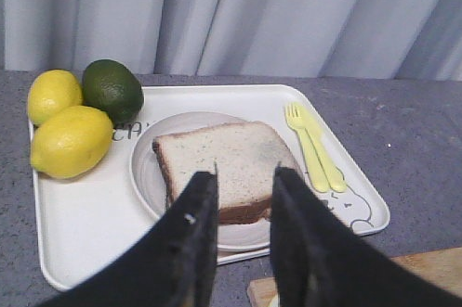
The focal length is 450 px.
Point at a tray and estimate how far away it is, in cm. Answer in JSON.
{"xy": [92, 215], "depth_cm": 43.5}
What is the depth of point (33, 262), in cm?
38.3
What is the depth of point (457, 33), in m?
0.834
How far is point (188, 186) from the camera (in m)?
0.107
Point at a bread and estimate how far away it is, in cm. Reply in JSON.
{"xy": [245, 150], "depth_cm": 48.5}
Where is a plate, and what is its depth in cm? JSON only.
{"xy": [235, 237], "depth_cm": 45.7}
